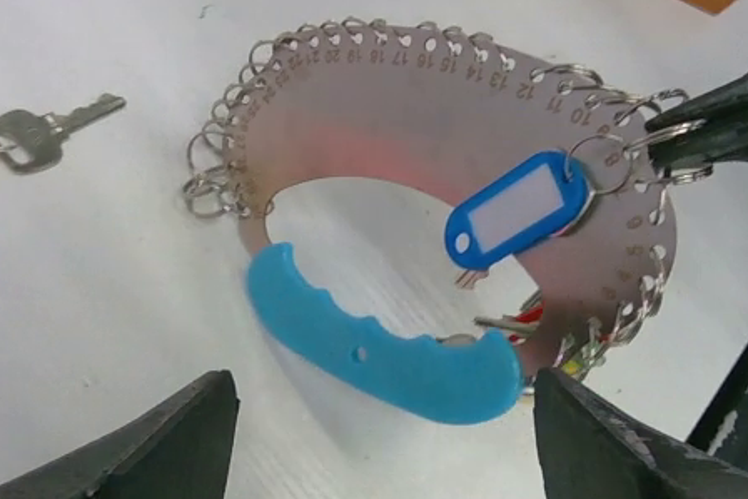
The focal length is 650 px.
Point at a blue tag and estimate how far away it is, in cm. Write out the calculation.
Pixel: (540, 196)
Edges: (449, 255), (583, 170)
Size in pixels = sqrt((583 - 449)**2 + (255 - 170)**2) = 159 px
Physical size ~ 4.6 cm
Distance from the camera = focal length * physical size / size in pixels = 650 * 4.6 / 159 = 18.8 cm
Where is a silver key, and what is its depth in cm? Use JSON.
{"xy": [27, 141], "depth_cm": 23.9}
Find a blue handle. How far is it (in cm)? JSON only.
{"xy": [461, 384], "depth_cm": 20.4}
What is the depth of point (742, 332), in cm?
38.0
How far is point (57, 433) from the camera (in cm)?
21.0
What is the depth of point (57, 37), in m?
0.259
